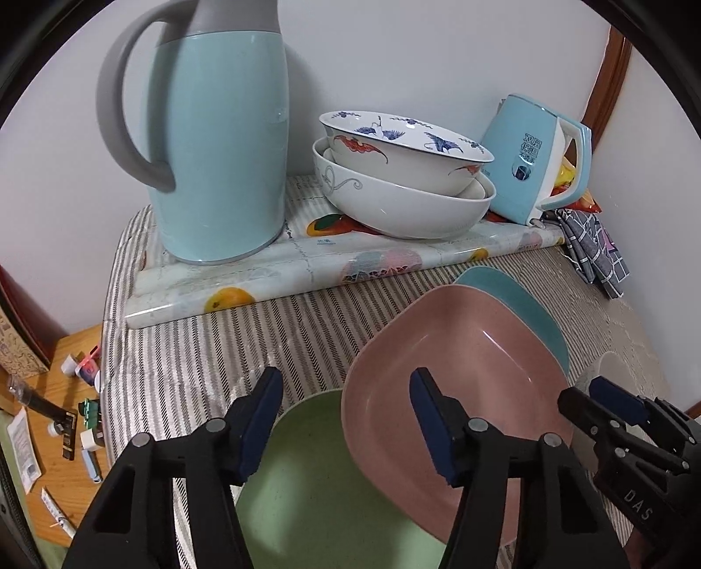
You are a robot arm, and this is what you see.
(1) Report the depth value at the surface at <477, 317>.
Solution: 164 millimeters
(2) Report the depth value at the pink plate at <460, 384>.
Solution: 151 millimeters
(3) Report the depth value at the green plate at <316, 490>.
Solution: 126 millimeters
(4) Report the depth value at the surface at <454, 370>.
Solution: 155 millimeters
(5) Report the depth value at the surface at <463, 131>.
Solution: 341 millimeters
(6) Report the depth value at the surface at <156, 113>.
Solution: 102 millimeters
